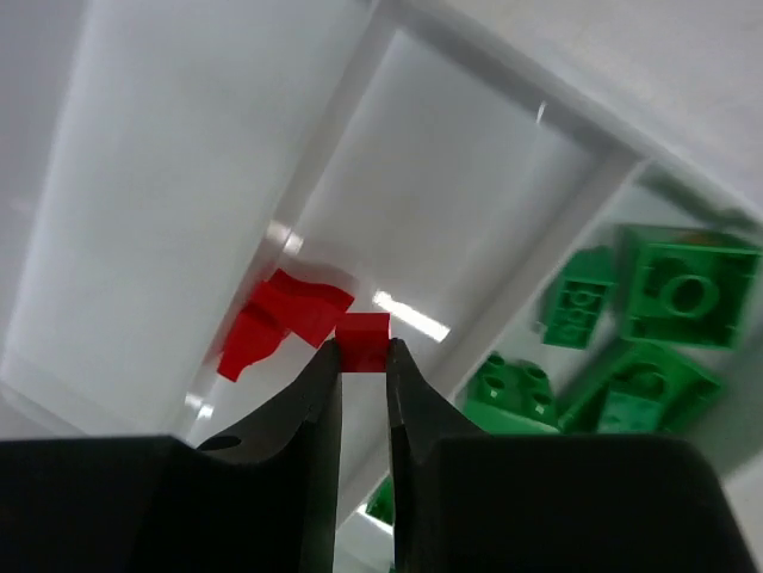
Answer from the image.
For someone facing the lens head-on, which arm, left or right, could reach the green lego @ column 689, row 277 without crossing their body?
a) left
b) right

a) left

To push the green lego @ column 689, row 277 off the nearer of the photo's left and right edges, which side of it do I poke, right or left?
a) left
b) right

a) left

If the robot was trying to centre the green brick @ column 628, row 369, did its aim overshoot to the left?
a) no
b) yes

b) yes

